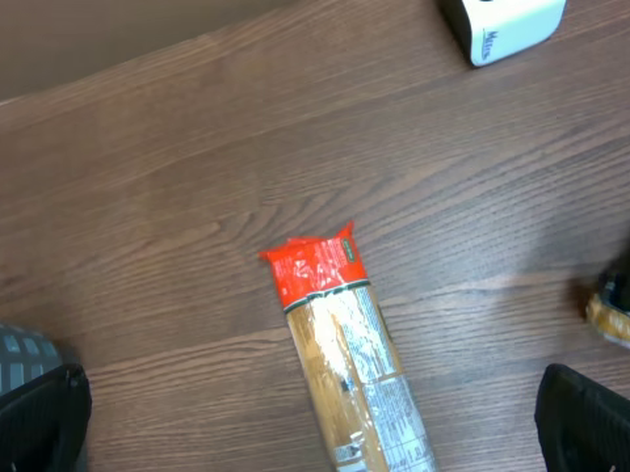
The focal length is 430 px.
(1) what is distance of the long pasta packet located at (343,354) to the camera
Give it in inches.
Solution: 13.8 inches
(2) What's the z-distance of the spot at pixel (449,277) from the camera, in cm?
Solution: 38.9 centimeters
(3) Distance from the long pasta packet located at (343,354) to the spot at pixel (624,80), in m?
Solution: 0.370 meters
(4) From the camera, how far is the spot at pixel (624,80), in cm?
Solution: 40.8 centimeters
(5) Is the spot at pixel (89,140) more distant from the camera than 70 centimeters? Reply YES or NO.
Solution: NO
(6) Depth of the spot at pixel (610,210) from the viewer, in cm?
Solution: 37.7 centimeters
